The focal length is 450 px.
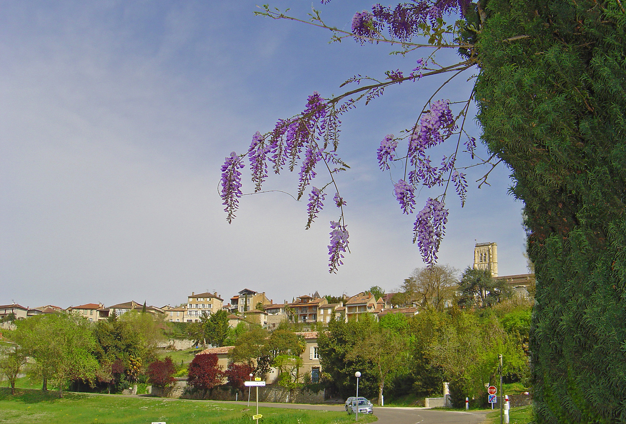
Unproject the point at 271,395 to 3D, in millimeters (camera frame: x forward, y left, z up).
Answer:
(50031, 4529, -20305)

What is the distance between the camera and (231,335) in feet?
252

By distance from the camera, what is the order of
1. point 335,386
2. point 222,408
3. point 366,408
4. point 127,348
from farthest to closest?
point 127,348 → point 335,386 → point 222,408 → point 366,408

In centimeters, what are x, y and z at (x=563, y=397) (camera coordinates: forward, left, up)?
(270, -149, -111)

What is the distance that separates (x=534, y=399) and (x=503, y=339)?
109ft

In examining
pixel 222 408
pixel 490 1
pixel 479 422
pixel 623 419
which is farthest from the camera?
pixel 222 408

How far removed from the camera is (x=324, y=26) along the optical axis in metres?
3.23

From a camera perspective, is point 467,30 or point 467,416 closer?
point 467,30

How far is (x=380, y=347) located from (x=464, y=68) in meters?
41.5

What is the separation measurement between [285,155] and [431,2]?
1956mm

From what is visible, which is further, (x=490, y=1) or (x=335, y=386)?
(x=335, y=386)

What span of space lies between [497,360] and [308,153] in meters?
29.8

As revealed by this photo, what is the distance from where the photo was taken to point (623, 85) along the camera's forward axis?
7.95 ft

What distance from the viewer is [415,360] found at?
38375mm

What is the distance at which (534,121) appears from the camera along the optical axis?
2633 millimetres

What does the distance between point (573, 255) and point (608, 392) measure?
72 cm

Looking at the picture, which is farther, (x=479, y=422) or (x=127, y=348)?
(x=127, y=348)

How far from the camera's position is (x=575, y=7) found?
8.79ft

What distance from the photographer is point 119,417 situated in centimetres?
3744

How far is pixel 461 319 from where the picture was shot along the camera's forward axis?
35.4 meters

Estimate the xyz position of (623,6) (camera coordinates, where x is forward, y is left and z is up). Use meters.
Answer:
(2.44, -1.67, 1.11)

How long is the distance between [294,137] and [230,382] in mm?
54081

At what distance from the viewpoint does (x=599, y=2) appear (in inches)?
102
